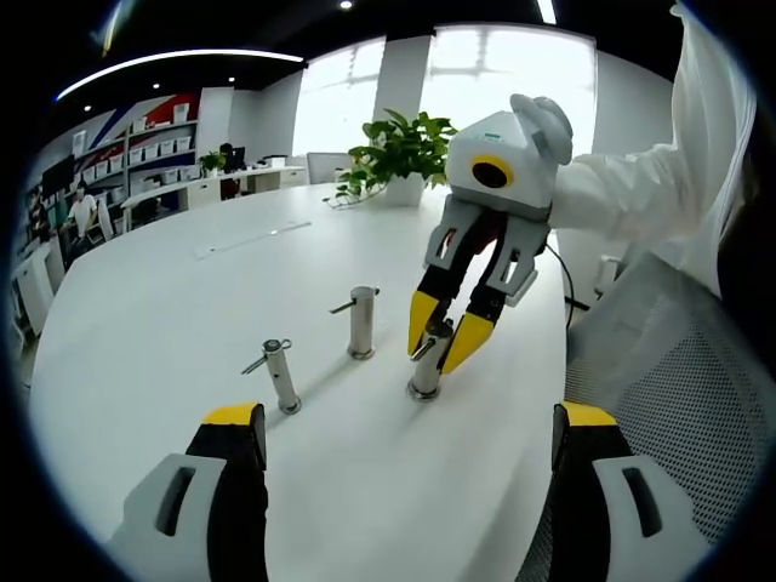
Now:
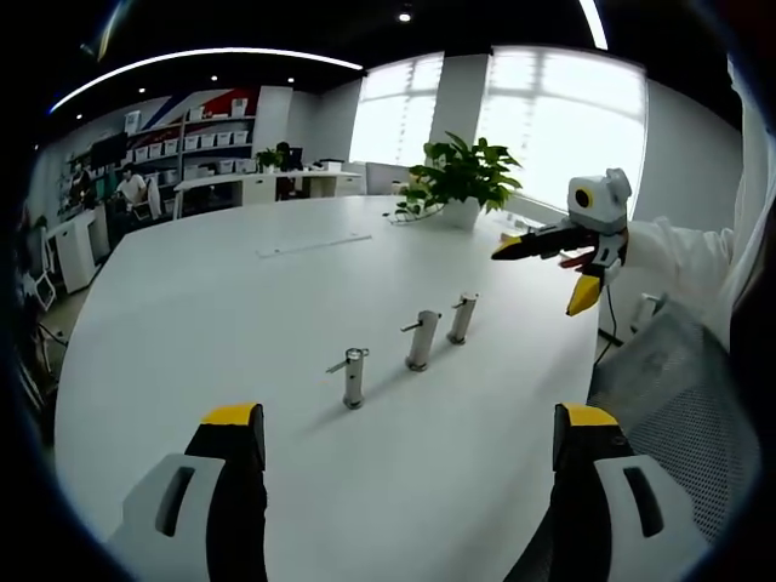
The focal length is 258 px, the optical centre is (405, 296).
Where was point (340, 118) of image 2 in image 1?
[282, 113]
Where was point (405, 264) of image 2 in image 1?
[346, 246]
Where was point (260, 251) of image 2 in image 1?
[196, 253]
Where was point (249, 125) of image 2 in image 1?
[191, 130]
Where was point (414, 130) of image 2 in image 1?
[356, 117]
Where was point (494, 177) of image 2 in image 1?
[437, 150]
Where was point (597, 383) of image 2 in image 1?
[572, 352]
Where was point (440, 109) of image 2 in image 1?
[382, 94]
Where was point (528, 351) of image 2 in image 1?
hidden
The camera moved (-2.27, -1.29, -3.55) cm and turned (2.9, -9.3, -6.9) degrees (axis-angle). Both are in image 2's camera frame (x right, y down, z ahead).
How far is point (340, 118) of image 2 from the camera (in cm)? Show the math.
Match in image 1: (282, 113)
Lens distortion: too large to triangulate
Depth by eye ≈ 385.8 cm
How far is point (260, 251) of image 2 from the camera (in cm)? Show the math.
Match in image 1: (196, 253)
Lens distortion: too large to triangulate
Depth by eye ≈ 47.3 cm
